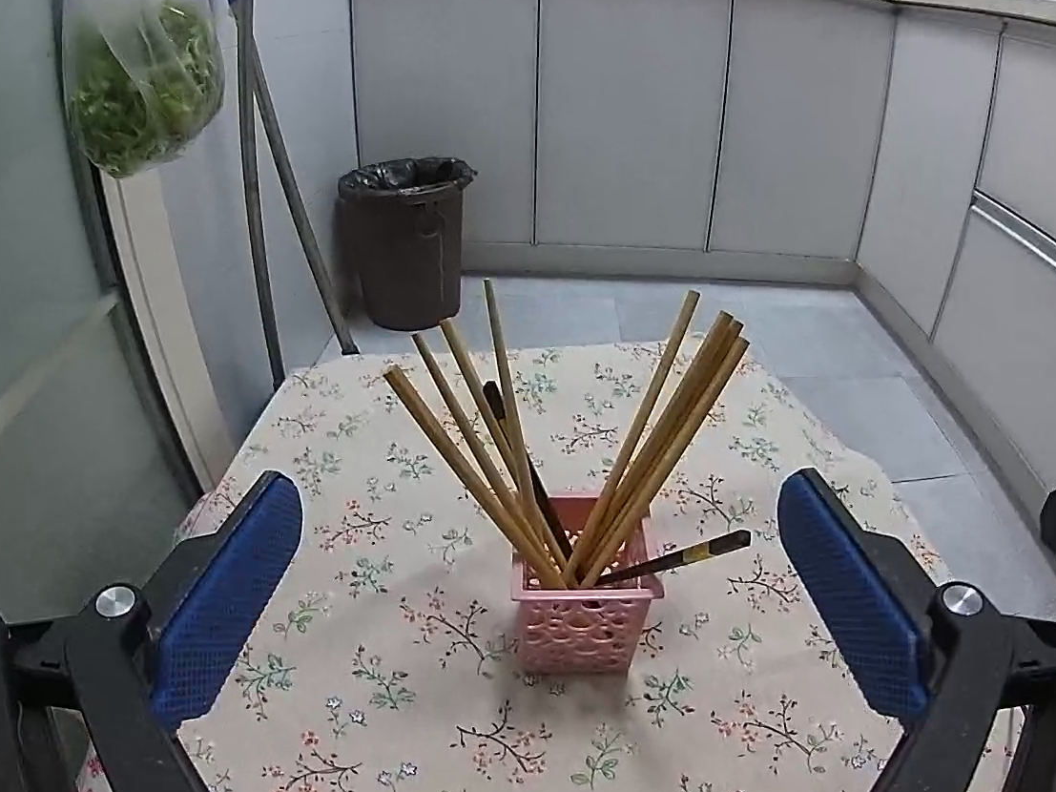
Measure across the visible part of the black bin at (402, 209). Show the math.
Real size: about 22.2 cm
Edge pixels: (350, 250), (460, 240)
Size in the image = sqrt((460 - 350)^2 + (250 - 240)^2) = 110 px
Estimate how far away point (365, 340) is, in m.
1.151
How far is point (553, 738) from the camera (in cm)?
28.0
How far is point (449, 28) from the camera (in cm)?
111.3
